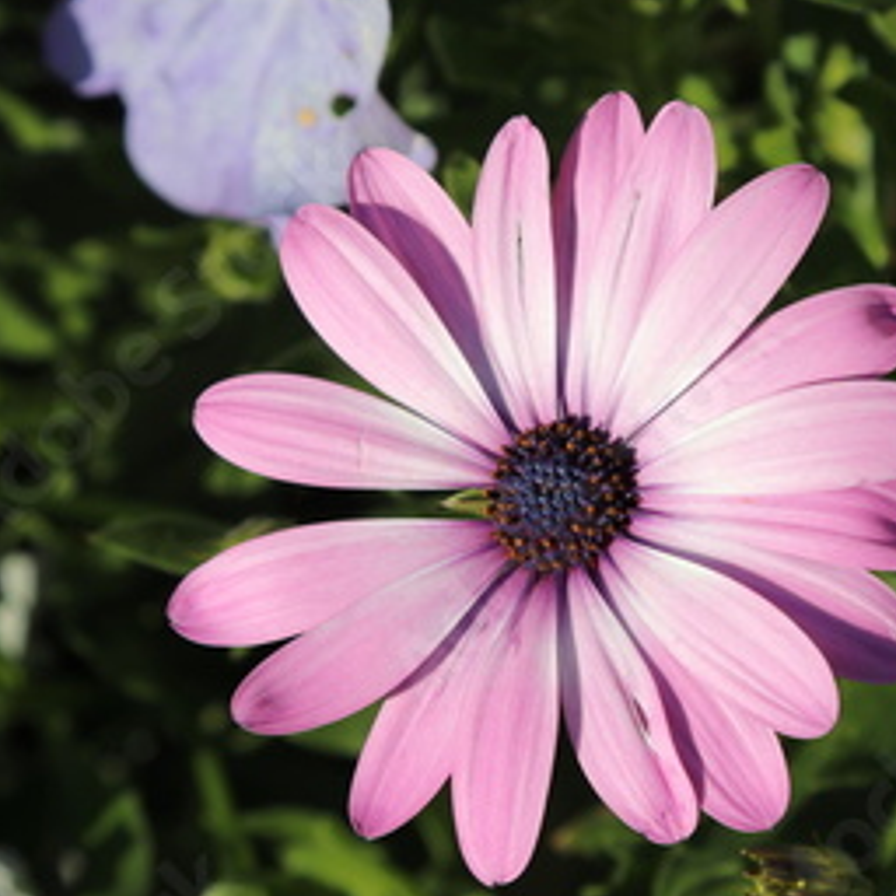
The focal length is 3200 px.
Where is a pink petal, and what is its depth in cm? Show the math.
Location: (309, 575)
Opposite edges: (169, 617), (484, 523)
Span in pixels = sqrt((484 - 169)**2 + (617 - 523)**2) = 329 px
Actual span ~ 2.7 cm
Distance = focal length * actual span / span in pixels = 3200 * 2.7 / 329 = 26.3 cm
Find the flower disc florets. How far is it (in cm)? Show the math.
Location: (561, 495)
Opposite edges: (509, 558), (607, 432)
Span in pixels = sqrt((607 - 509)**2 + (558 - 432)**2) = 160 px
Actual span ~ 1.4 cm
Distance = focal length * actual span / span in pixels = 3200 * 1.4 / 160 = 28.0 cm
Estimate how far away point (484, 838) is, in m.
0.259
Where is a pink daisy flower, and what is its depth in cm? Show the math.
Location: (582, 488)
Opposite edges: (351, 817), (820, 180)
Span in pixels = sqrt((820 - 351)**2 + (817 - 180)**2) = 791 px
Actual span ~ 6.5 cm
Distance = focal length * actual span / span in pixels = 3200 * 6.5 / 791 = 26.3 cm
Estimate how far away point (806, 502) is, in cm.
25.4
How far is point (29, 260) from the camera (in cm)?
38.1
